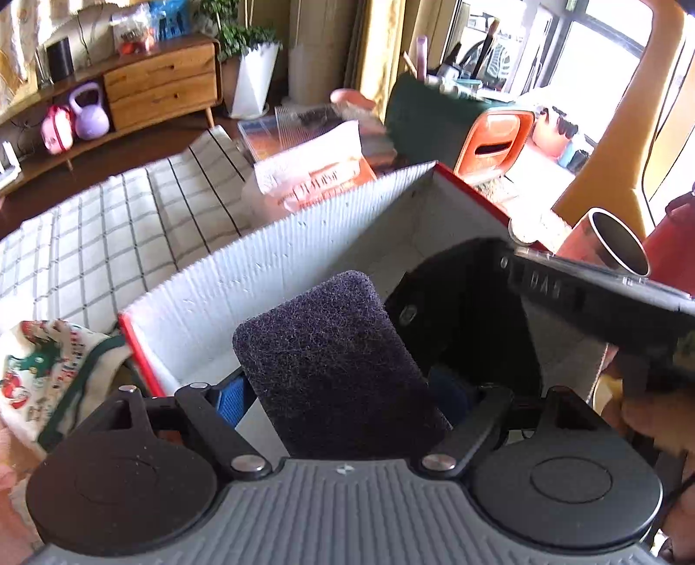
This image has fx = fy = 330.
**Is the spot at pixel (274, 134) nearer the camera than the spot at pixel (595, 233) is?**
No

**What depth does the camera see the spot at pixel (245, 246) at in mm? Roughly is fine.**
Around 189 millimetres

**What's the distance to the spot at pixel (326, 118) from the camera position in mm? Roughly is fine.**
Around 383 millimetres

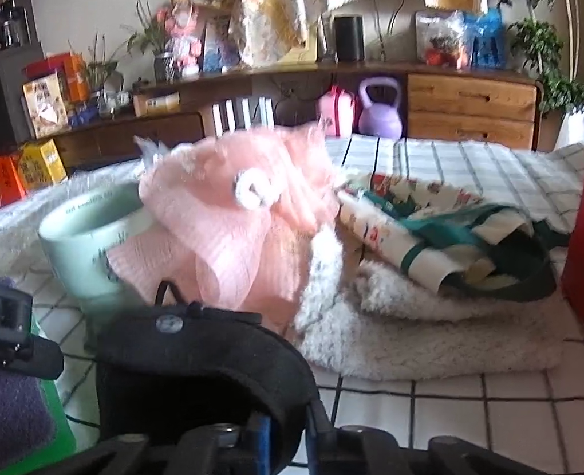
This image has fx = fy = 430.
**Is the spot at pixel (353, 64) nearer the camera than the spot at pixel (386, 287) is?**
No

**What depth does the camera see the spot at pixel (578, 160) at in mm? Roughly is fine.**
Around 474 millimetres

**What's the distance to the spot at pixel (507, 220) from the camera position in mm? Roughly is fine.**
Around 260 millimetres

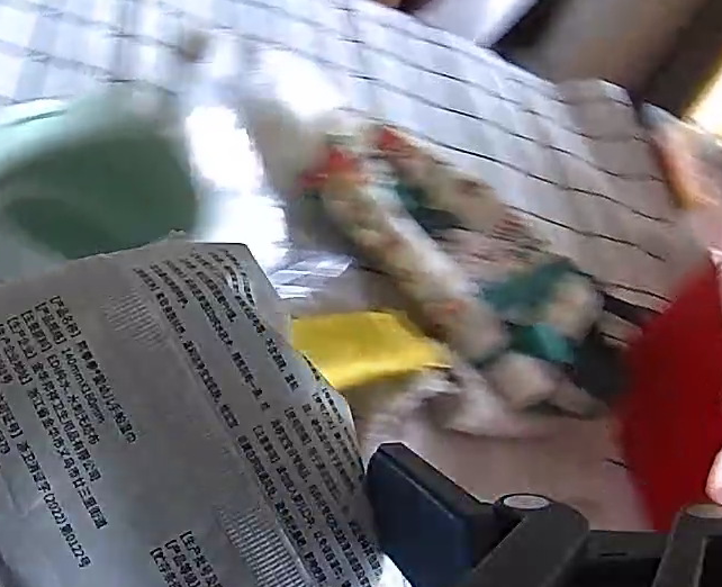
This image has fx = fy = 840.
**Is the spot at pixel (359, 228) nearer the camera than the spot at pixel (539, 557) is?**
No

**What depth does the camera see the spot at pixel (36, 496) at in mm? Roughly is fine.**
Around 115 millimetres

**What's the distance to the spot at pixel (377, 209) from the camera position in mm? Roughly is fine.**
Around 397 millimetres

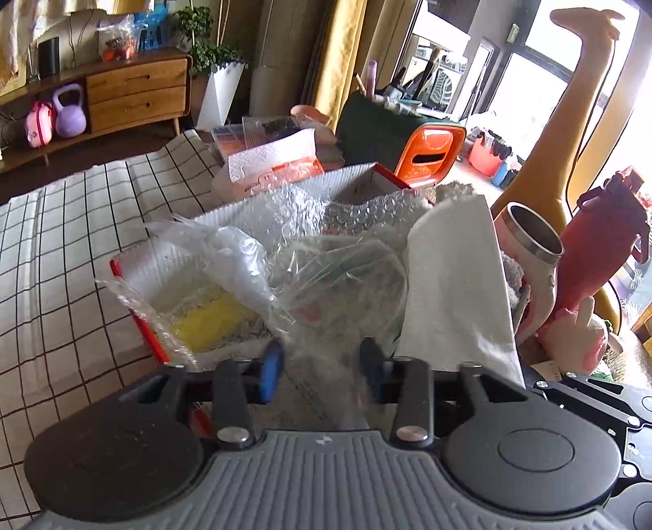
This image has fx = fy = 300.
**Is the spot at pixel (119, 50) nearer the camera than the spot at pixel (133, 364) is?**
No

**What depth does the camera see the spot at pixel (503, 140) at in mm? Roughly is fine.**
Around 2097 millimetres

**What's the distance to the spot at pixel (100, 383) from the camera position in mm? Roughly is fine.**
Around 195 millimetres

